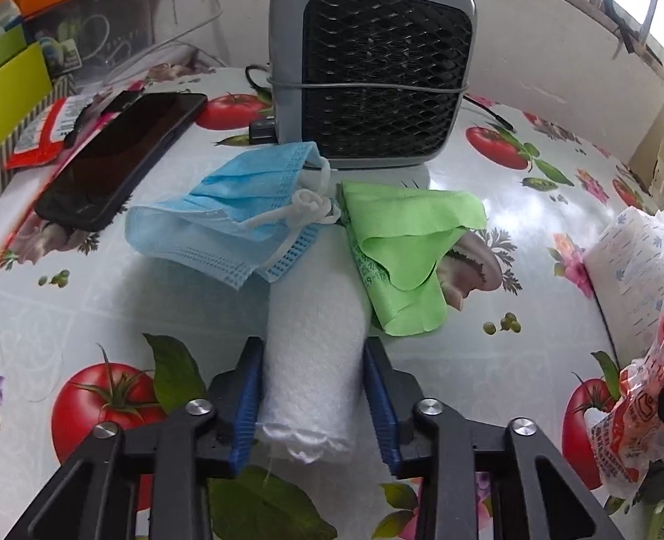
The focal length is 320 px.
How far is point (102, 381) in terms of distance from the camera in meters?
0.106

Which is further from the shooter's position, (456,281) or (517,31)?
(517,31)

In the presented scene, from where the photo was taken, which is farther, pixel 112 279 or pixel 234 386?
pixel 112 279

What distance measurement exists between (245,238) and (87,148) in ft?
0.620

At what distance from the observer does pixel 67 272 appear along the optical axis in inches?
5.14

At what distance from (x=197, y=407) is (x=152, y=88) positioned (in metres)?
0.332

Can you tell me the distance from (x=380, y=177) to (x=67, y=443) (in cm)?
22.8

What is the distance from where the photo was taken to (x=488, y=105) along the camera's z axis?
30.9cm

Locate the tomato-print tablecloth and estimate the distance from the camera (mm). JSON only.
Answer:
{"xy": [69, 316], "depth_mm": 118}

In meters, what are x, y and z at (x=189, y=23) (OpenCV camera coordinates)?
(-0.222, -0.398, 0.362)

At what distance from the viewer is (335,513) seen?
9.4cm

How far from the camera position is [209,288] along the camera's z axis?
0.455ft

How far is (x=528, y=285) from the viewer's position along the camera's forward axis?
0.164 meters

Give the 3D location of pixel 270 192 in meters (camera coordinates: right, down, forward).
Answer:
(-0.024, -0.030, 0.119)

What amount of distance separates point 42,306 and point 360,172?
0.208 m

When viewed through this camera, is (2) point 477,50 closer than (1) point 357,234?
No

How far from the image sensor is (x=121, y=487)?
49mm

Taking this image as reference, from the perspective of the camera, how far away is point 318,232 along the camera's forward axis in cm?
12.9

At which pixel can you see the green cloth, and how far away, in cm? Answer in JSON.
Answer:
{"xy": [406, 244], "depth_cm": 13.4}

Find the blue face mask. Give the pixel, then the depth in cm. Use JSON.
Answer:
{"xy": [235, 228], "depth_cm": 11.0}
